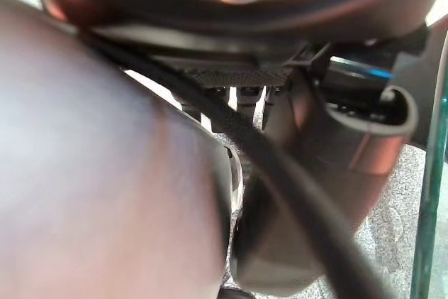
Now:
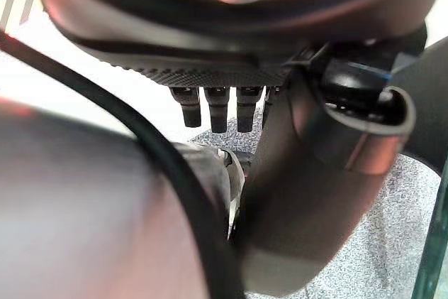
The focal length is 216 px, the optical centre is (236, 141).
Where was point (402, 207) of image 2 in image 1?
[407, 199]
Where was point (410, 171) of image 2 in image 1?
[411, 163]
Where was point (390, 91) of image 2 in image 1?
on the gripper
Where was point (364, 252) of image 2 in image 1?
[374, 247]
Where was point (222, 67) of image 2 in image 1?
on the gripper
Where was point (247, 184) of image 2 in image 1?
on the gripper
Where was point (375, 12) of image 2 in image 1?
on the gripper
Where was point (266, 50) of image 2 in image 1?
on the gripper
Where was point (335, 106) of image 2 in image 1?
on the gripper
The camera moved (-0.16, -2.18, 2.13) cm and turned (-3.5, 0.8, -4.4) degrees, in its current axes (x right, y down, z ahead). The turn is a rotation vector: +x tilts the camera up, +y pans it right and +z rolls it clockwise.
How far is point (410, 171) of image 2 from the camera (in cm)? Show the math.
In image 1: (411, 163)
Lens distortion: small
Without the rotation = (411, 163) rotated by (3.5, -0.8, 4.4) degrees = (403, 163)
Parallax in y = 163 - 171 = -8 px, too small to triangulate
Estimated depth ≈ 57.5 cm
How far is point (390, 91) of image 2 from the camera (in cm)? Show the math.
In image 1: it moves with the camera, so can't triangulate
Estimated depth ≈ 6.1 cm
